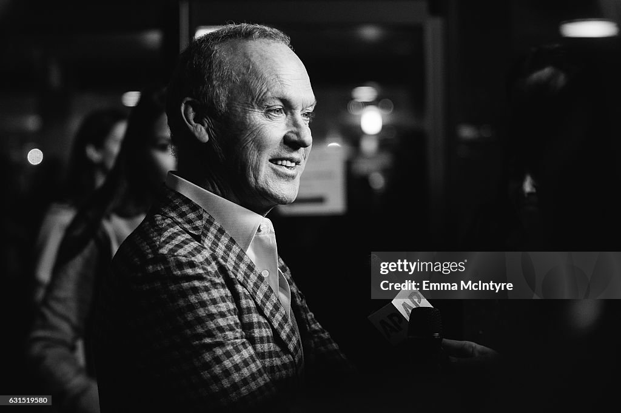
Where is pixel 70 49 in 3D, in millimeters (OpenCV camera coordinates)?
(-964, -630, 2564)

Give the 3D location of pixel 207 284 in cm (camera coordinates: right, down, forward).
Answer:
(-15, 11, 93)

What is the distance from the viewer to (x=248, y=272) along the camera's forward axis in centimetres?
100

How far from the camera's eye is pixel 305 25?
1792 mm

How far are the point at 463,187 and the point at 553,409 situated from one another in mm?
555

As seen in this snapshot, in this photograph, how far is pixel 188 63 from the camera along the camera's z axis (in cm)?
101

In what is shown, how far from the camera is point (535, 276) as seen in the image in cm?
123

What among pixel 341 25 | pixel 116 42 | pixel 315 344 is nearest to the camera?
pixel 315 344

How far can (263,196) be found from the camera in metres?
1.01

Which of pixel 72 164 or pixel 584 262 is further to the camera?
pixel 72 164

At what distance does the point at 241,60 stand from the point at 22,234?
1.68 meters

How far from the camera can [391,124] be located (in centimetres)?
225

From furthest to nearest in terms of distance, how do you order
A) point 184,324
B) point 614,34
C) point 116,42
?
1. point 116,42
2. point 614,34
3. point 184,324

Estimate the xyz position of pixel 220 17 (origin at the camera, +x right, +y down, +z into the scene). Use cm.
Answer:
(-24, -51, 172)

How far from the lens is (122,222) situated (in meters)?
1.64

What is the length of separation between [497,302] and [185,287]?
623 millimetres

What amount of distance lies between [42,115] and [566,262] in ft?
6.85

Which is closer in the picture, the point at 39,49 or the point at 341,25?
the point at 341,25

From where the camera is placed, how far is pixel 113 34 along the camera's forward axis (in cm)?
237

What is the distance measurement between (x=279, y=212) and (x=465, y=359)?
18.3 inches

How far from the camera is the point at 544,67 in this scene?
1252 mm

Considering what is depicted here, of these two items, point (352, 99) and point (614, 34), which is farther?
point (352, 99)

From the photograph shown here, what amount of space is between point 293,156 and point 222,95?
0.47 ft
